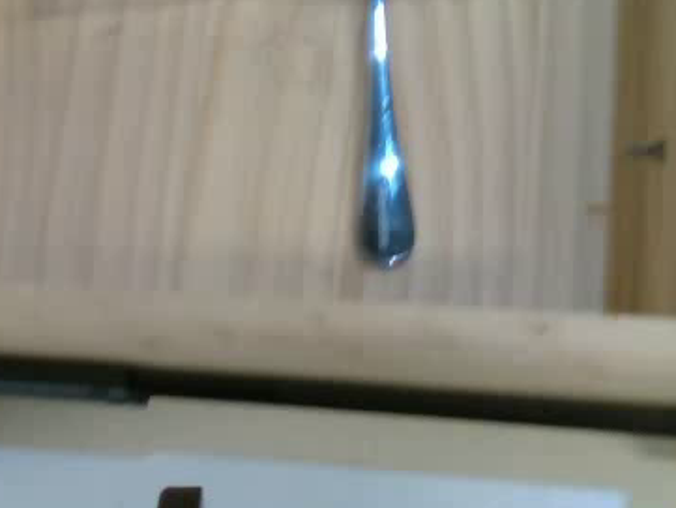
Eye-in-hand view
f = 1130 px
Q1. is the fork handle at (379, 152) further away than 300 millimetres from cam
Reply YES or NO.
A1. YES

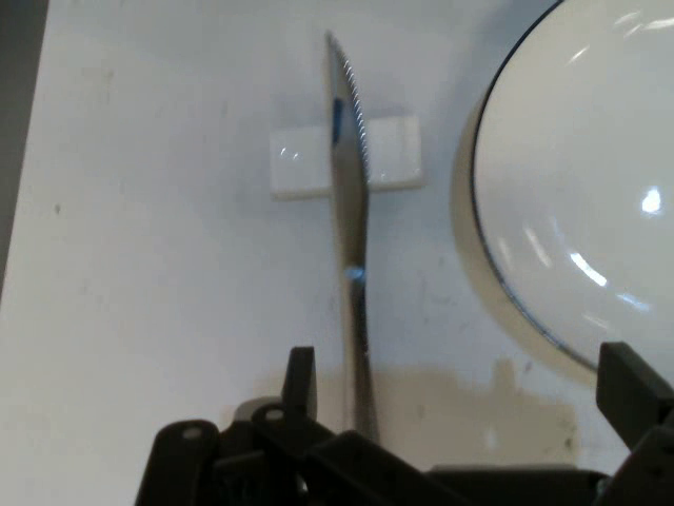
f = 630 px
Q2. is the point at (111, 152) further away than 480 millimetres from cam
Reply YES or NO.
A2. NO

